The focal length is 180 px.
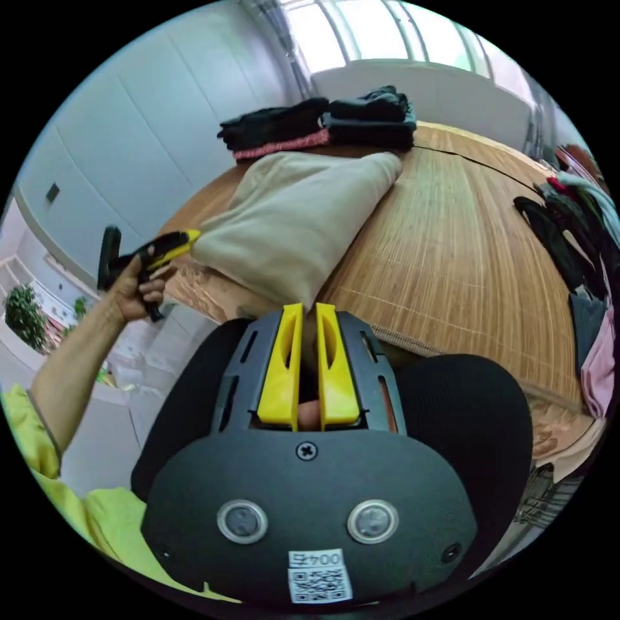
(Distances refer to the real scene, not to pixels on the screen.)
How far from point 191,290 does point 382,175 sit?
0.463 metres

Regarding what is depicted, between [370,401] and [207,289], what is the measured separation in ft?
1.189

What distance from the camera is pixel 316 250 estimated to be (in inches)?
6.70

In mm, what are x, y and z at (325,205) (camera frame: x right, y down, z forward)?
(16, -126, 184)

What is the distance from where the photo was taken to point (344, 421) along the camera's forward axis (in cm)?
6.0

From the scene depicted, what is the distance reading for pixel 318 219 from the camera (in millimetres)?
177

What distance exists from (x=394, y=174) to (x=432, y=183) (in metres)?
0.114

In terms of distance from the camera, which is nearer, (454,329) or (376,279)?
(454,329)

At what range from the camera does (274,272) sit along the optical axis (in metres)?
0.184

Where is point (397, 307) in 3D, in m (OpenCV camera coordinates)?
(0.093, -0.010, 0.182)

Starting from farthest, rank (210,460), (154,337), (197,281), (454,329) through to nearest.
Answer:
(154,337) > (197,281) > (454,329) > (210,460)

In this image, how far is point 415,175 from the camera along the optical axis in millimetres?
297

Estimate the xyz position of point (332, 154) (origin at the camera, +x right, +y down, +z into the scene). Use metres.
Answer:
(0.070, -0.528, 0.447)

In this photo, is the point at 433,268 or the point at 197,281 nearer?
the point at 433,268

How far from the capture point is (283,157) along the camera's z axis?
28.4 cm

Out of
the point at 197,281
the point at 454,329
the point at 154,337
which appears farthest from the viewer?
the point at 154,337

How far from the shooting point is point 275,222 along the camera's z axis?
19.1cm

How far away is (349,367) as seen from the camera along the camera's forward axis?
0.078m

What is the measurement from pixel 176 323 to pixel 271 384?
131.1 cm

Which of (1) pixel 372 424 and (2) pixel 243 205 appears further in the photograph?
(2) pixel 243 205

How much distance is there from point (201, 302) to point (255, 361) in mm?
395

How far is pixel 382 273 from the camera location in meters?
0.206

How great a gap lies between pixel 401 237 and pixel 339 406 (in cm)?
24.6
